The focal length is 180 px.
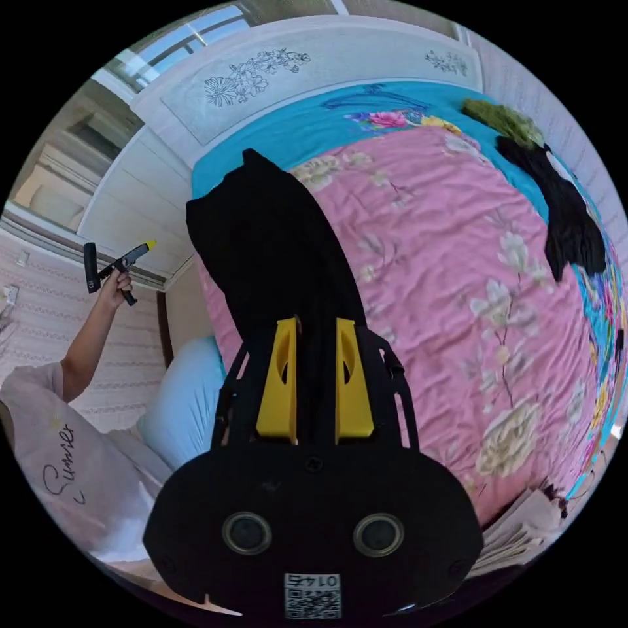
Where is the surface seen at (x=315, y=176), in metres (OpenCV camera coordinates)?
(0.000, -0.411, 0.427)

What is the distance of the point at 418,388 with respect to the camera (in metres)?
0.297

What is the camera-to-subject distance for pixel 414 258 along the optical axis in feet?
1.057

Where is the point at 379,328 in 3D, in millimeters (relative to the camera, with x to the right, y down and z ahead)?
(117, 12, 326)

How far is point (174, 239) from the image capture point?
3.647 feet

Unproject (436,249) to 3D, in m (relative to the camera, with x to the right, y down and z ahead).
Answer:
(0.246, -0.148, 0.312)

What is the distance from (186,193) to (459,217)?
1.351 m

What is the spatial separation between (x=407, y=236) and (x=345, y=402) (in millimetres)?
379

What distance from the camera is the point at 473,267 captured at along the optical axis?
28.7 centimetres

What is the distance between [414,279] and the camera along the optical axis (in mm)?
319

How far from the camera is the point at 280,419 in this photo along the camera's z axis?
0.063 meters

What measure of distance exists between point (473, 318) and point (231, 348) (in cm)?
55.2

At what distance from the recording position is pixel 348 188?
15.29 inches

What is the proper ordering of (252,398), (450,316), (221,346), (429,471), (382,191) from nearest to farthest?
1. (429,471)
2. (252,398)
3. (450,316)
4. (382,191)
5. (221,346)

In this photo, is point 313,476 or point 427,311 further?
point 427,311

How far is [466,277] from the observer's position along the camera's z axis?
0.291 metres

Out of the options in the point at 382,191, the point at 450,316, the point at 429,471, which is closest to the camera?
the point at 429,471

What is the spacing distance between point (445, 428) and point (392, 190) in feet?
1.741

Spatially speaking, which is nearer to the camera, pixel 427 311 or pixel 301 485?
pixel 301 485

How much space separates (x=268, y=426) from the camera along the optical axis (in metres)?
0.061

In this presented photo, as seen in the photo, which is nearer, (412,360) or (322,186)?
(412,360)

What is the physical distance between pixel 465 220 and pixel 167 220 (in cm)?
155.6

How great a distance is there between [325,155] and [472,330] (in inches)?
24.41
